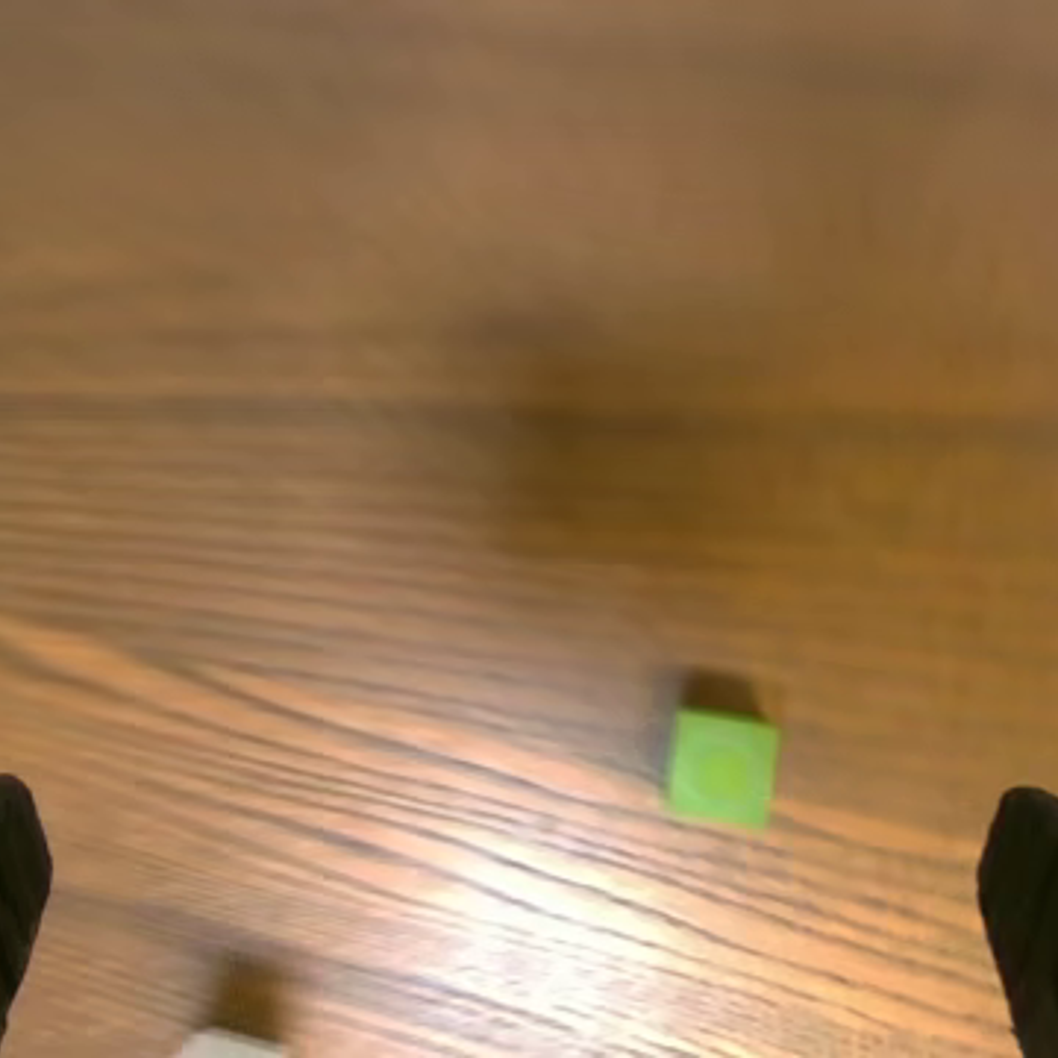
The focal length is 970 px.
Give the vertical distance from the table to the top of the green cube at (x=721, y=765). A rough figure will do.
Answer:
approximately 1 inch
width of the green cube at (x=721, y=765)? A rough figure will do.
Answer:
approximately 1 inch
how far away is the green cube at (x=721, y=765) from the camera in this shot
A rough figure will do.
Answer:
approximately 10 inches
